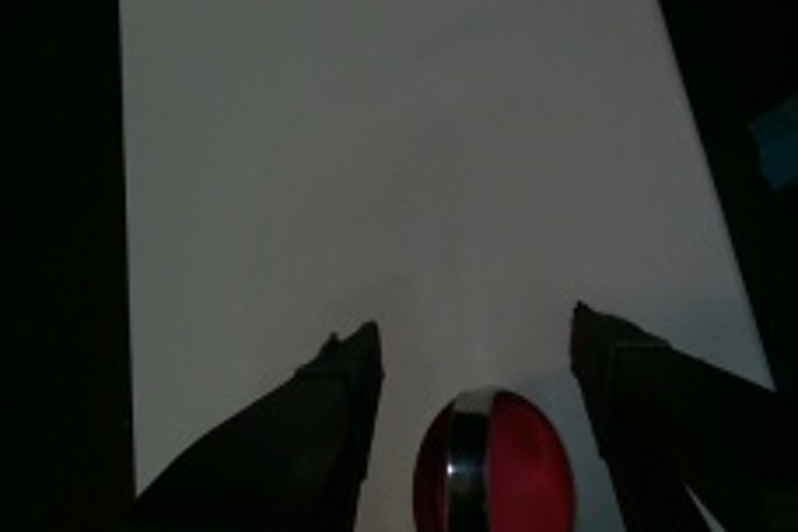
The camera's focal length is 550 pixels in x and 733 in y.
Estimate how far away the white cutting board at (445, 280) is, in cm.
25.9
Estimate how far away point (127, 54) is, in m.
0.318
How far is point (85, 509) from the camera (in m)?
0.264
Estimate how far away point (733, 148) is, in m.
0.220
